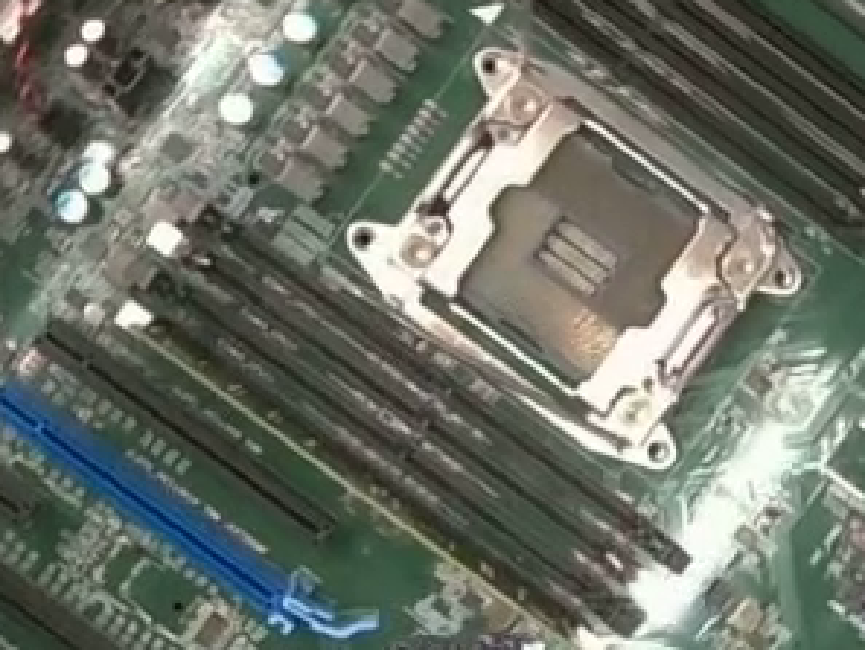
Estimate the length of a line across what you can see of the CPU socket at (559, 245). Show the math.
Actual span ≈ 8.5 cm
Edge pixels: (445, 162), (709, 354)
Span in the image = sqrt((709 - 445)^2 + (354 - 162)^2) = 326 px
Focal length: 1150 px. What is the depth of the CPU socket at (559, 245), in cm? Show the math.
Depth = focal length * actual span / span in the image = 1150 * 8.5 / 326 = 30.0 cm
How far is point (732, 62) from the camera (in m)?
0.30
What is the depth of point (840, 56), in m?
0.30
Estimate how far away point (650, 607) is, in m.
0.30
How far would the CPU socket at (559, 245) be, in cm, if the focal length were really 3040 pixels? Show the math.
Depth = focal length * actual span / span in the image = 3040 * 8.5 / 326 = 79.3 cm
